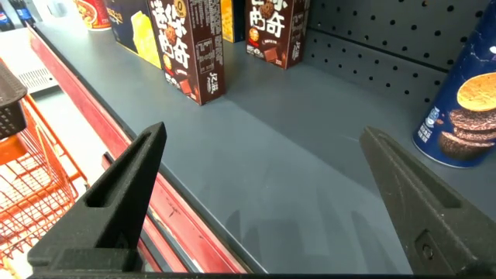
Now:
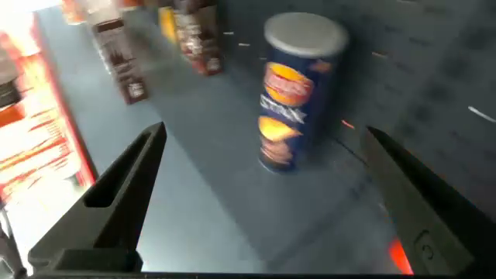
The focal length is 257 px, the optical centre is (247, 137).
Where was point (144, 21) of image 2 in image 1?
hidden
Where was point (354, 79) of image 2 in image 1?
out of view
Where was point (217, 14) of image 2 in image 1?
out of view
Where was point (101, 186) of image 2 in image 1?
on the gripper
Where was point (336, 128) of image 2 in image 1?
out of view
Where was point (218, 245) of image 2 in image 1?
hidden
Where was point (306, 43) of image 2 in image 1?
out of view
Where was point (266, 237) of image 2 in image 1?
out of view
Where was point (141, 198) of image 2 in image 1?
on the gripper
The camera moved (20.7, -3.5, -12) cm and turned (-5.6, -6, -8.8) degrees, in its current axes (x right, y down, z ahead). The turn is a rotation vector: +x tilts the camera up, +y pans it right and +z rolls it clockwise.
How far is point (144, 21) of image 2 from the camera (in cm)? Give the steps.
Same point in image 1: hidden, so can't triangulate
Depth by eye ≈ 64.2 cm
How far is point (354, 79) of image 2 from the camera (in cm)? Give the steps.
Same point in image 1: out of view, so can't triangulate
Depth by eye ≈ 26.5 cm
